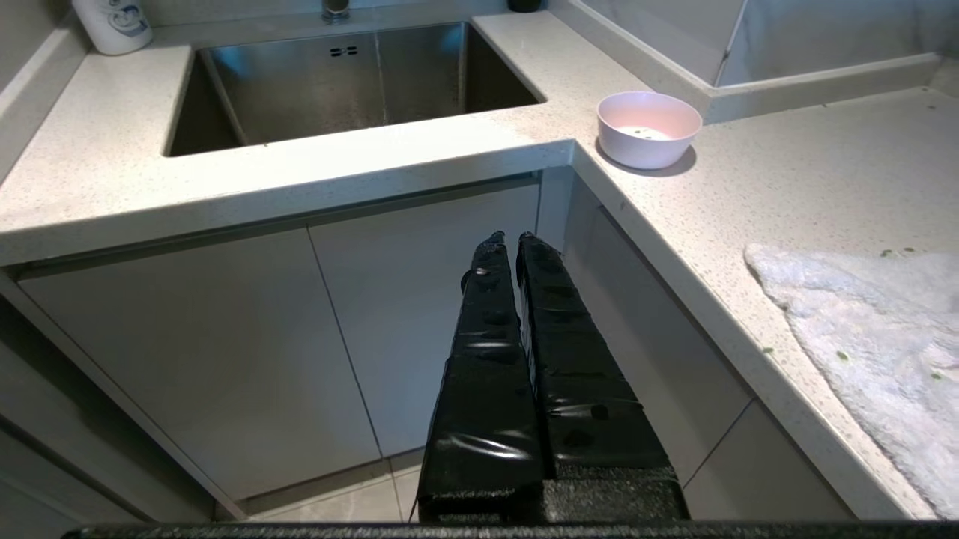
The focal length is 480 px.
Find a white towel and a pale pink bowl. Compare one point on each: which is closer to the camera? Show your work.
White towel: pixel (870, 308), depth ≈ 38.2 cm
Pale pink bowl: pixel (650, 124), depth ≈ 59.6 cm
Comparison: 38.2 < 59.6
Closer to the camera: white towel
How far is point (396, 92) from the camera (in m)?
0.973
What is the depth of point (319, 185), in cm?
53.0
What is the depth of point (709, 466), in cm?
49.1
